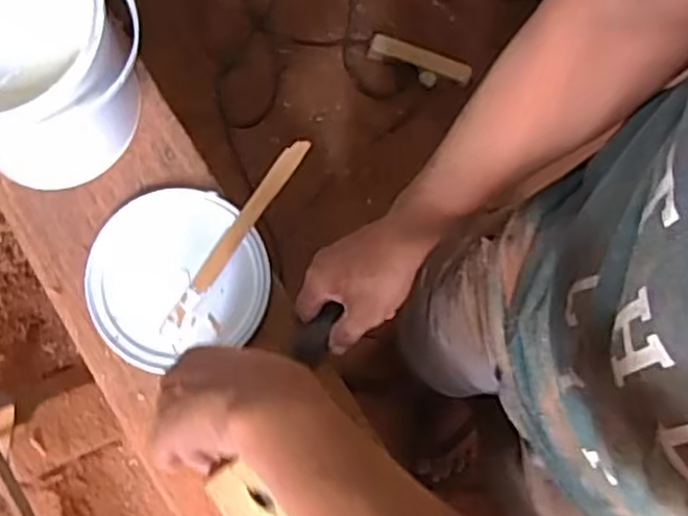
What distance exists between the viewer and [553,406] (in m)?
0.579

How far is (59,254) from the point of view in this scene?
0.692 m

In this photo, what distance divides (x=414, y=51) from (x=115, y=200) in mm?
956

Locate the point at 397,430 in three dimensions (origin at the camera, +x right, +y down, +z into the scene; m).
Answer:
(0.090, 0.313, 1.360)

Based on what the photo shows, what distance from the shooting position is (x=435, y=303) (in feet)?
2.647

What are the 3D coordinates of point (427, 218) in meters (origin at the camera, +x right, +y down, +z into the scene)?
(0.062, -0.032, 0.592)

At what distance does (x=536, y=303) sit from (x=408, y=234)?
0.110 m

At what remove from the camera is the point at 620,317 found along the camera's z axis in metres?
0.394

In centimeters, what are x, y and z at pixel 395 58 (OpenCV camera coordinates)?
(9.5, -40.3, 150.7)

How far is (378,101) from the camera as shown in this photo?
1495mm

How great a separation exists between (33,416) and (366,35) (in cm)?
107.7

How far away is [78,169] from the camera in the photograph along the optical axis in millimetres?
711

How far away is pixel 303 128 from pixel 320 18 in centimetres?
26.5

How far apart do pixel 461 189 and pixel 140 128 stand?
343 mm

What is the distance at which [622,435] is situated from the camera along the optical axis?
0.419 meters

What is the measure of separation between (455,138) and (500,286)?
6.22 inches

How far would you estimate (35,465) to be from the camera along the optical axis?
0.786 metres

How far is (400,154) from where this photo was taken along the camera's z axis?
1501 mm
